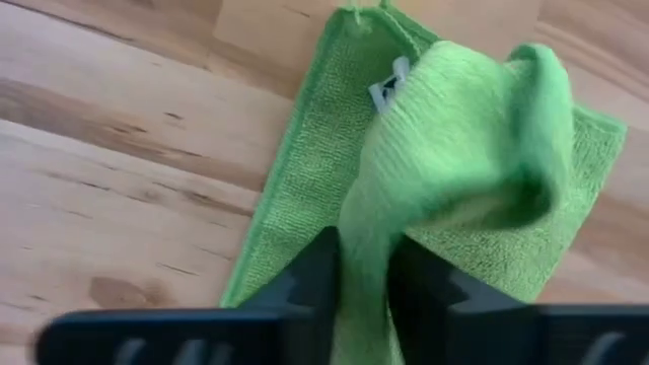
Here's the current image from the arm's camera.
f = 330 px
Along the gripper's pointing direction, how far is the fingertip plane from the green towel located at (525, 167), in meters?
Around 0.009m.
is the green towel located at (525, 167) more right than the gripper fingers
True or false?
True.
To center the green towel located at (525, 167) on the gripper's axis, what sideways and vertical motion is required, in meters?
0.055m to the right / 0.022m up.
